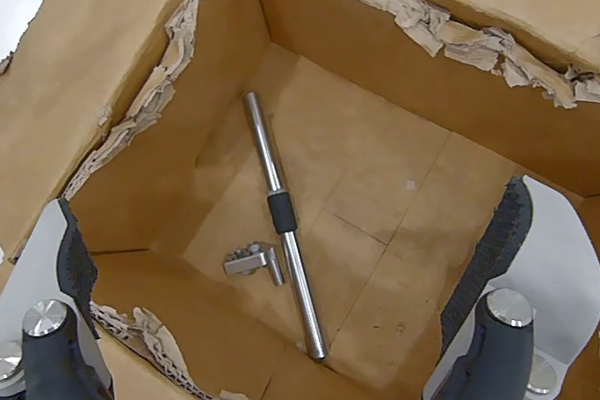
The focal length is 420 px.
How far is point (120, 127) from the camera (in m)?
0.237
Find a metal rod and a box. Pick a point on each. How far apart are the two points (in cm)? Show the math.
Metal rod: pixel (314, 340), depth: about 33.6 cm
Box: pixel (447, 2), depth: about 21.4 cm
Offset across the image: about 23.2 cm
Depth offset = 33.6 - 21.4 = 12.2 cm
Distance = sqrt(offset across the image^2 + depth offset^2) = sqrt(23.2^2 + 12.2^2) = 26.2 cm
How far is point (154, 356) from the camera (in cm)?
21.6
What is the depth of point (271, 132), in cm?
37.5
